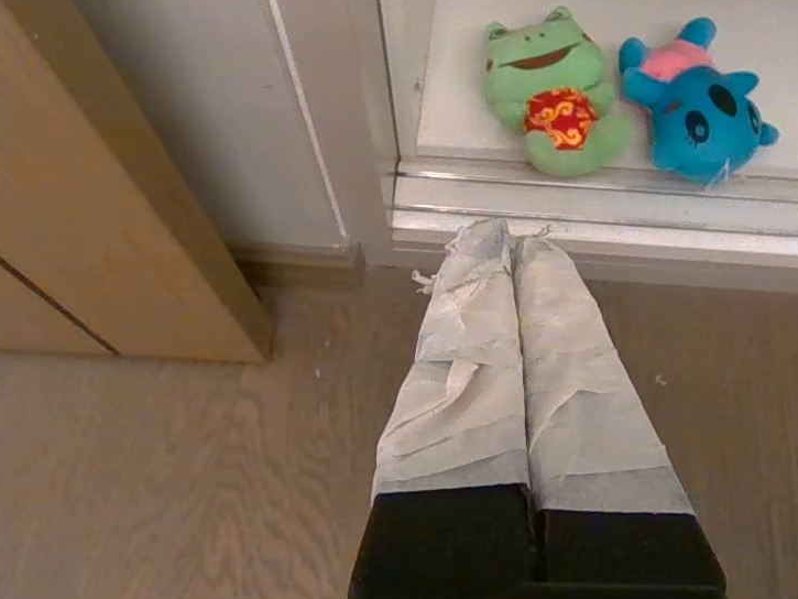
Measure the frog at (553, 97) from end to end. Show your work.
Real size ≈ 16.8 cm
Edge pixels: (524, 27), (585, 173)
Size in pixels = √((585 − 524)² + (173 − 27)²) = 158 px
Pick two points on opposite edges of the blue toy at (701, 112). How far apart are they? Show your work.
Real size ≈ 15.5 cm
Edge pixels: (673, 41), (728, 177)
Size in pixels = √((728 − 673)² + (177 − 41)²) = 147 px
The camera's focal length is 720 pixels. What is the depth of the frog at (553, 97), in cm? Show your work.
Depth = focal length × real size ÷ size in pixels = 720 × 16.8 ÷ 158 = 76.6 cm
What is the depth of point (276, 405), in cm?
74.2
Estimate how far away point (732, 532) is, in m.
0.677
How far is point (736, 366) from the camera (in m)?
0.750
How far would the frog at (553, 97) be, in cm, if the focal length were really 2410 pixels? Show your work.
Depth = focal length × real size ÷ size in pixels = 2410 × 16.8 ÷ 158 = 256.3 cm
